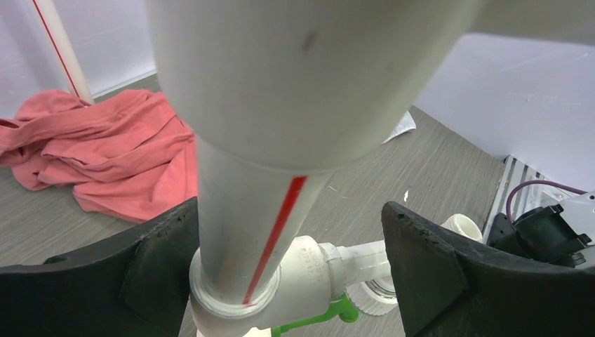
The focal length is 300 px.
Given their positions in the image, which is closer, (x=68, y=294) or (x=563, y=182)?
(x=68, y=294)

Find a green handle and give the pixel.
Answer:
(330, 314)

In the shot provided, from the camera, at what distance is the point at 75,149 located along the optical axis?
0.41 metres

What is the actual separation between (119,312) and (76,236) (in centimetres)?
41.7

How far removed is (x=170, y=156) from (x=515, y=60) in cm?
68.8

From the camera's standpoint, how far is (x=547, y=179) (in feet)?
2.32

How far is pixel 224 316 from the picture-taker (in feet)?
0.38

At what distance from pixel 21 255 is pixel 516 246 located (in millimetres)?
721

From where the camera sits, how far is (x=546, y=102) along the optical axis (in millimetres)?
623

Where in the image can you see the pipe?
(245, 210)

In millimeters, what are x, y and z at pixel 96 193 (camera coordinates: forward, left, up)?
(417, 280, -32)

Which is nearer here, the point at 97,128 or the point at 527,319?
the point at 527,319

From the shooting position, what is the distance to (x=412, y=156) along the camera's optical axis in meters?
0.65

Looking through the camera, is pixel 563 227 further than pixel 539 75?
No

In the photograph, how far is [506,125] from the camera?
691 mm

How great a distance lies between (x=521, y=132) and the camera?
26.85 inches

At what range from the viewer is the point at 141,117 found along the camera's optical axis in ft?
1.58

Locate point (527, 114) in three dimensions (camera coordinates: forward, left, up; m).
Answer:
(0.654, -0.503, 0.121)

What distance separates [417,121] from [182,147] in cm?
53.9
